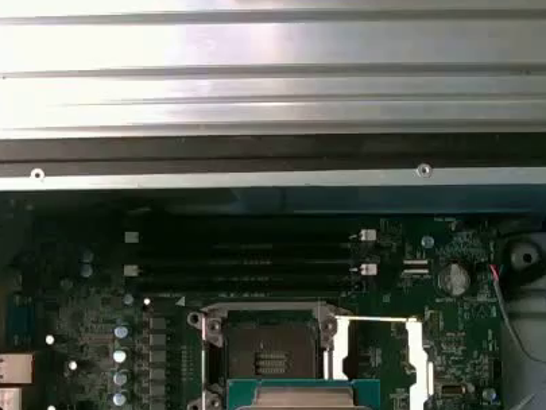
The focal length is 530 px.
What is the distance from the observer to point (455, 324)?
0.326 metres

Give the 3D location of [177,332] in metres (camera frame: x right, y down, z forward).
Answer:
(-0.059, 0.079, 0.326)

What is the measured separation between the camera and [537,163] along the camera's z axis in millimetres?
188

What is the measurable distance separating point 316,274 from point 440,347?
0.292 ft

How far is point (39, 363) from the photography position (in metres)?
0.310

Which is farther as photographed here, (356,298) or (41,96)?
(41,96)

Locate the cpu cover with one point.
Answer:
(387,371)

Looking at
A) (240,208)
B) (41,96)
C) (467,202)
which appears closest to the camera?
(467,202)

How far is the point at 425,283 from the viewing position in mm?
330

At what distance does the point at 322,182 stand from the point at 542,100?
25.7 centimetres

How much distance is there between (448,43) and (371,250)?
0.524 ft

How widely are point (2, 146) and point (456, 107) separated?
11.43 inches

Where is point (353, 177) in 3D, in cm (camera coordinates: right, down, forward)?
(2.8, -0.9, 18.9)

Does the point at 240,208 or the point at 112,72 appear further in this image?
the point at 112,72

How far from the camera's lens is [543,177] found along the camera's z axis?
0.188 m

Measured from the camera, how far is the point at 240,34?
1.255ft

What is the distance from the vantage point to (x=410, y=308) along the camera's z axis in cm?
32.8

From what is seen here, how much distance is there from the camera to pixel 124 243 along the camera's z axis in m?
0.331
